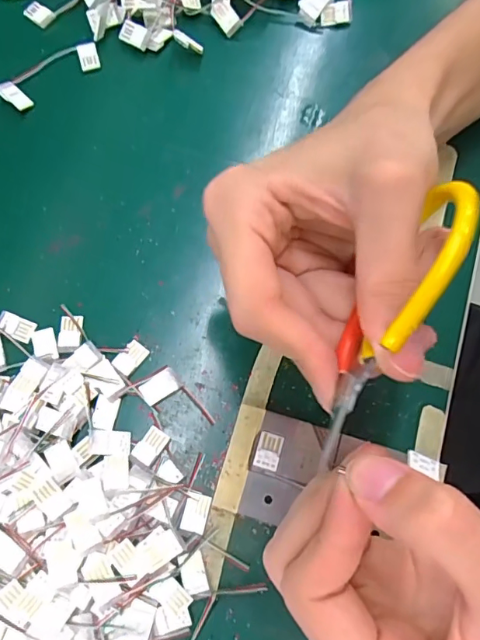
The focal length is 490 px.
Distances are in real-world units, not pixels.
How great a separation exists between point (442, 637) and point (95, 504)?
0.465 ft

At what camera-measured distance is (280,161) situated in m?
0.180

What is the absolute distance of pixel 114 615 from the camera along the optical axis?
200 millimetres

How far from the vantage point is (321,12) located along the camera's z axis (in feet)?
1.066

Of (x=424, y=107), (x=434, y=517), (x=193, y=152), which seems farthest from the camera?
(x=193, y=152)

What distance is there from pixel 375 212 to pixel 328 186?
23mm

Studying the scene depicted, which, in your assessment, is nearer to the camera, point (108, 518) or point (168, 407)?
point (108, 518)

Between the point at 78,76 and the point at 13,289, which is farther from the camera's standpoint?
the point at 78,76

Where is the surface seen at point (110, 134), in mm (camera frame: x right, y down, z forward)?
(-77, -109, 294)

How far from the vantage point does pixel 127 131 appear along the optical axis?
29.4 centimetres

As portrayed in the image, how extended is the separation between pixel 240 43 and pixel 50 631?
1.130 ft

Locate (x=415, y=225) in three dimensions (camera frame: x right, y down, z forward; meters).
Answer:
(0.054, -0.029, 0.159)

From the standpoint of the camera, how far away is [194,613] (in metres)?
0.209

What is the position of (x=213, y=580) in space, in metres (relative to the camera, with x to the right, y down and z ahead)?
(-0.012, 0.119, 0.215)

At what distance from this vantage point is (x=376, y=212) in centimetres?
16.0

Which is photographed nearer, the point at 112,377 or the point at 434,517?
the point at 434,517

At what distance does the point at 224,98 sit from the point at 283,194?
0.524ft

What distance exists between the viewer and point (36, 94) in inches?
11.79

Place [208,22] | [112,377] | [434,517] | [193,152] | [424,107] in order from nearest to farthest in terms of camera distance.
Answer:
[434,517] → [424,107] → [112,377] → [193,152] → [208,22]

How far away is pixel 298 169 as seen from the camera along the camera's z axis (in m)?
0.177

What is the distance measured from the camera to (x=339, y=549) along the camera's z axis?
5.55 inches

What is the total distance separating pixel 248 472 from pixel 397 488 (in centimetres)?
10.0

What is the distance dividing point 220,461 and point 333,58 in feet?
0.838
